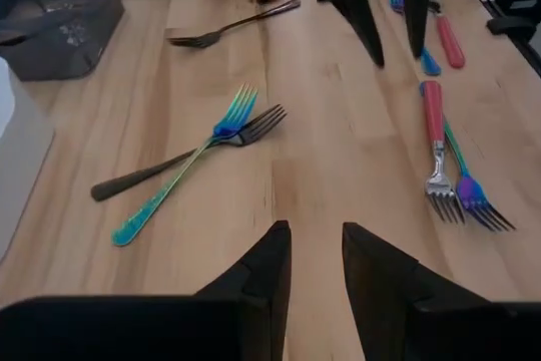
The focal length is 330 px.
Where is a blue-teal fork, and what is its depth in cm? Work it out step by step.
Location: (226, 129)
Edges: (119, 245), (256, 90)
Apparent size = √((256 − 119)² + (245 − 90)²) = 207 px
Real size ≈ 20.7 cm
Depth = focal length × real size ÷ apparent size = 330 × 20.7 ÷ 207 = 33.0 cm
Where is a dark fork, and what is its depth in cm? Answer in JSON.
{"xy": [255, 129], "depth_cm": 34.6}
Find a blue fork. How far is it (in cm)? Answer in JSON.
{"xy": [431, 69], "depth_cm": 39.8}
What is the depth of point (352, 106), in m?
0.369
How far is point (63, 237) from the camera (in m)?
0.286
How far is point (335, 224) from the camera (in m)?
0.290
